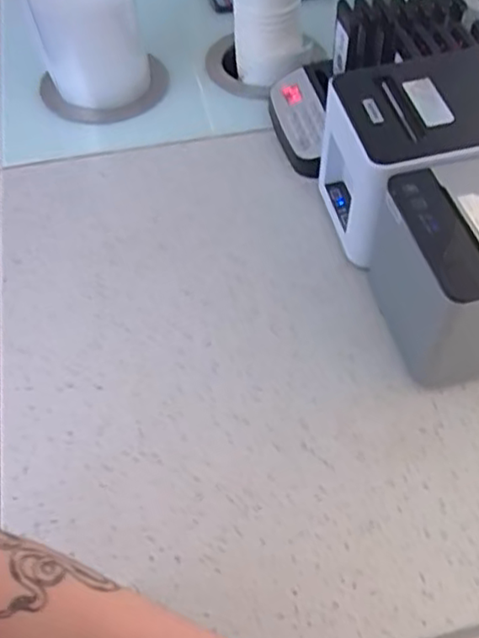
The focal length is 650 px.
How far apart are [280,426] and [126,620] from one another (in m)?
0.252

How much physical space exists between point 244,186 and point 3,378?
12.14 inches

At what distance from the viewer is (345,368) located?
1.801 feet

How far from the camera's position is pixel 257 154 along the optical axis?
0.726m

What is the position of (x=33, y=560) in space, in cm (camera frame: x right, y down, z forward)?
(-9.3, 11.0, 30.0)

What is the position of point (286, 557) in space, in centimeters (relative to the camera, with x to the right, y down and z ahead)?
(3.4, 17.2, 46.0)

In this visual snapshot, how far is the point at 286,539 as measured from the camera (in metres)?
0.465

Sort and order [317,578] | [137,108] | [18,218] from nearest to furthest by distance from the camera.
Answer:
[317,578] < [18,218] < [137,108]

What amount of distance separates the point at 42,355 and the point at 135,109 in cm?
35.9

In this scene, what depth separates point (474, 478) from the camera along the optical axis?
0.477 meters

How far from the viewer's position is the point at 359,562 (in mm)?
458

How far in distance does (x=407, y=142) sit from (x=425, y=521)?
295 millimetres

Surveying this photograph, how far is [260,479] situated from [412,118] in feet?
1.050

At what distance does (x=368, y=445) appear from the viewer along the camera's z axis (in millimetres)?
504

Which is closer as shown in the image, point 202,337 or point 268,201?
point 202,337

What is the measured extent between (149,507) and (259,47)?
1.834 feet

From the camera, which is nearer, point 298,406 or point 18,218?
point 298,406

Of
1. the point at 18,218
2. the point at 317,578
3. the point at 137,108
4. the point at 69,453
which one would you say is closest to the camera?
the point at 317,578

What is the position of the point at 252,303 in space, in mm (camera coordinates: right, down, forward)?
(12, -14, 579)

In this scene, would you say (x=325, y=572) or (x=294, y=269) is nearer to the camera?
(x=325, y=572)

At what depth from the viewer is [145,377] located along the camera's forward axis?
0.544m

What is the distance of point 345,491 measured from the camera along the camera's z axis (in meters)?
0.487

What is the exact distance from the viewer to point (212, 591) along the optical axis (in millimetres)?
451
